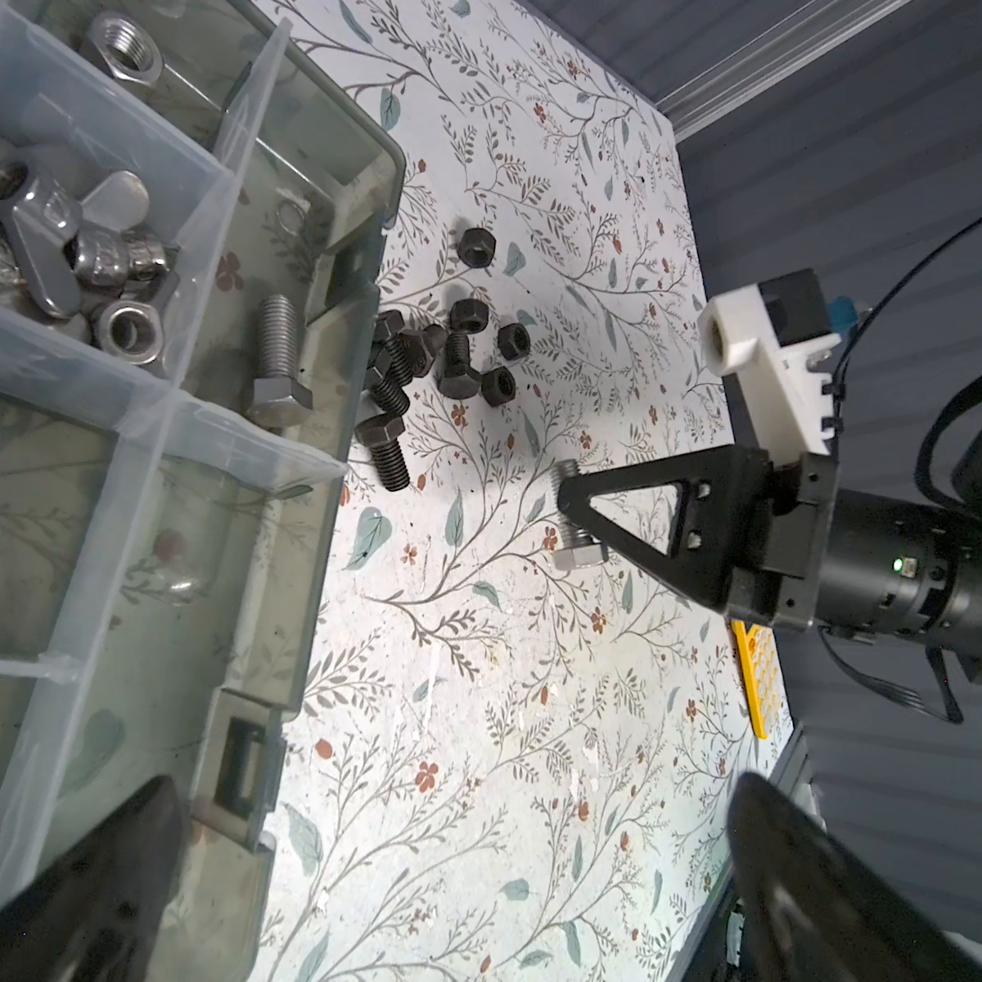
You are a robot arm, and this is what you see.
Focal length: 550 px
How much should the hand move up or down, in its own frame, to line up with the spare screw @ (276, 362) (cm)?
Shift 3.1 centimeters up to line up.
depth from camera for the spare screw @ (276, 362)
Answer in cm.
The depth is 22.4 centimeters.
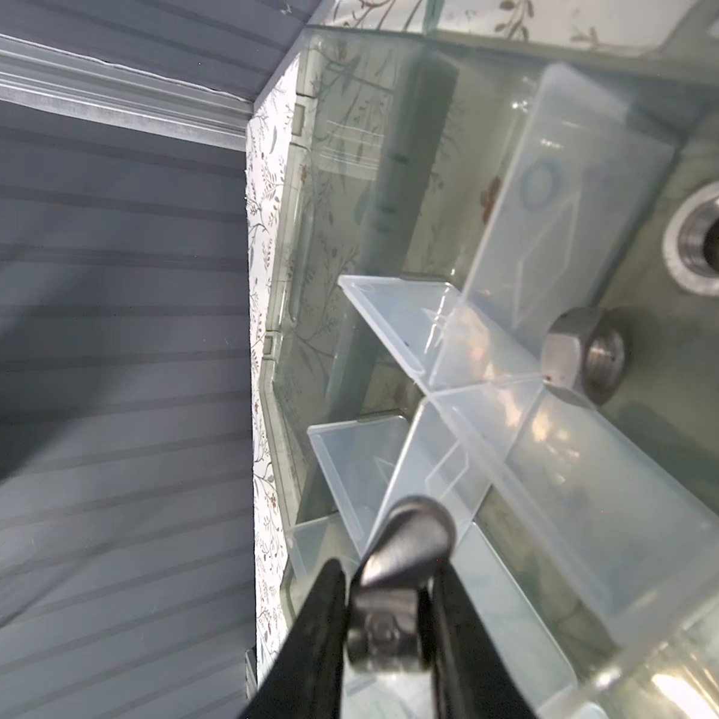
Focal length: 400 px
depth from camera for the wing nut @ (396, 597)
Answer in cm.
The depth is 8.4 centimeters.
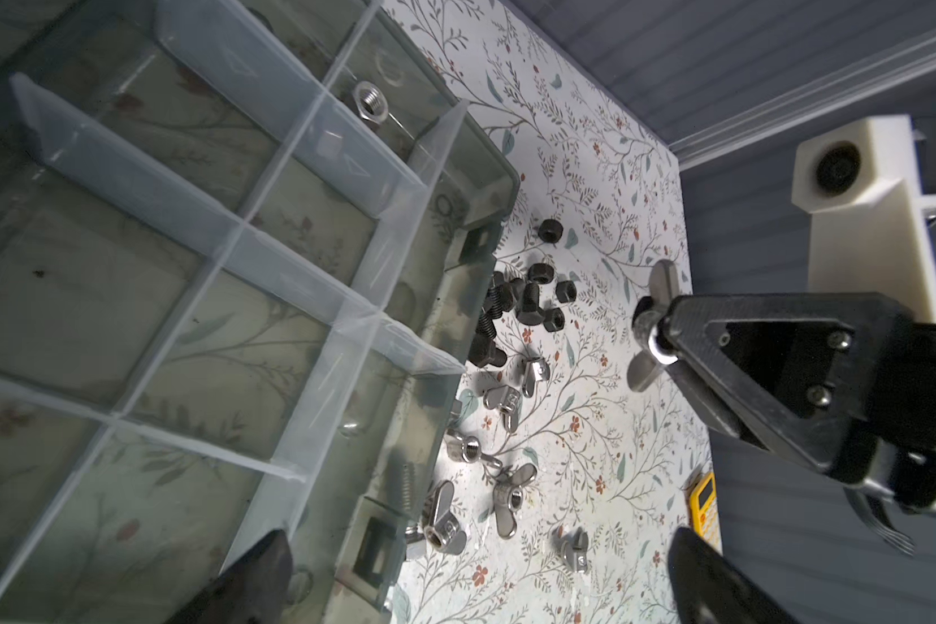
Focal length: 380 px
depth from camera for the silver wing nut @ (663, 280)
Answer in cm.
The depth is 16.8 centimeters.
